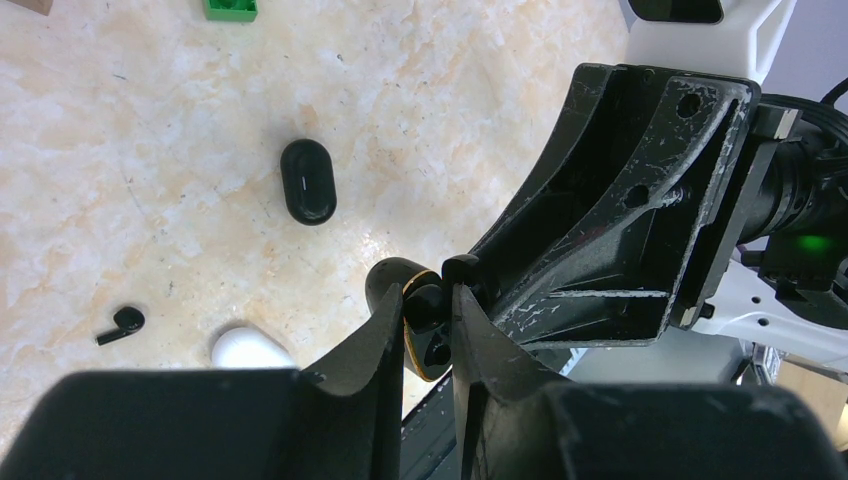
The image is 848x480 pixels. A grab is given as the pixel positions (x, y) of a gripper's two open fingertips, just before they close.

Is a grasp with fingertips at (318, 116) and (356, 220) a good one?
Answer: No

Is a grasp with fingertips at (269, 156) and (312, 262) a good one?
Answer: No

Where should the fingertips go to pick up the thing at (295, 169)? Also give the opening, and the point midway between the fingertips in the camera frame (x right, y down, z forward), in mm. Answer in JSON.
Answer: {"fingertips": [[267, 187], [341, 179]], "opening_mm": 60, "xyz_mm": [-100, -46, 346]}

